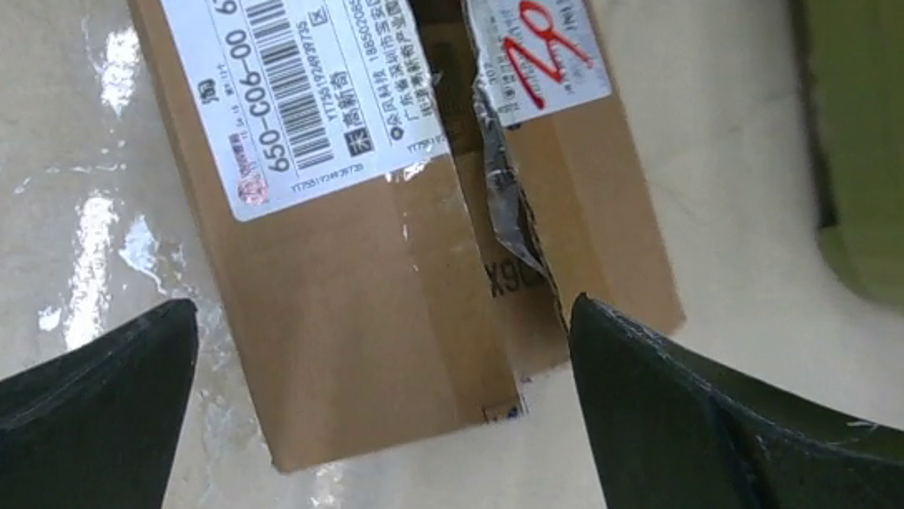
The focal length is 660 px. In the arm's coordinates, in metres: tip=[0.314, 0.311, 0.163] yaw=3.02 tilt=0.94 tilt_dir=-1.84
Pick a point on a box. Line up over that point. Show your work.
Box: pixel (331, 207)
Going straight down, the gripper lands at: (359, 305)
Offset right in the image ≈ -0.007 m
Offset up in the image ≈ 0.027 m
Image right, in the arm's axes = (cos(yaw), sin(yaw)) = (cos(3.02), sin(3.02)) = (-0.993, 0.121)
Image up, in the arm's axes = (-sin(yaw), cos(yaw)) = (-0.121, -0.993)
Move = offset right * image right + offset up * image up = -0.007 * (-0.993, 0.121) + 0.027 * (-0.121, -0.993) = (0.004, -0.028) m
New position = tip + move = (0.314, 0.311) + (0.004, -0.028) = (0.318, 0.283) m
Length of the move = sqrt(0.004^2 + (-0.028)^2) = 0.028 m
Lined up before moving (within 0.02 m)? 0.028 >= 0.02, so no
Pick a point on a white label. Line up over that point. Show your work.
White label: pixel (291, 17)
Going straight down, the gripper lands at: (359, 305)
Offset right in the image ≈ -0.020 m
Offset up in the image ≈ 0.080 m
Image right, in the arm's axes = (cos(yaw), sin(yaw)) = (cos(3.02), sin(3.02)) = (-0.993, 0.121)
Image up, in the arm's axes = (-sin(yaw), cos(yaw)) = (-0.121, -0.993)
Move = offset right * image right + offset up * image up = -0.020 * (-0.993, 0.121) + 0.080 * (-0.121, -0.993) = (0.010, -0.082) m
New position = tip + move = (0.314, 0.311) + (0.010, -0.082) = (0.324, 0.229) m
Length of the move = sqrt(0.010^2 + (-0.082)^2) = 0.083 m
Lined up before moving (within 0.02 m)? 0.083 >= 0.02, so no
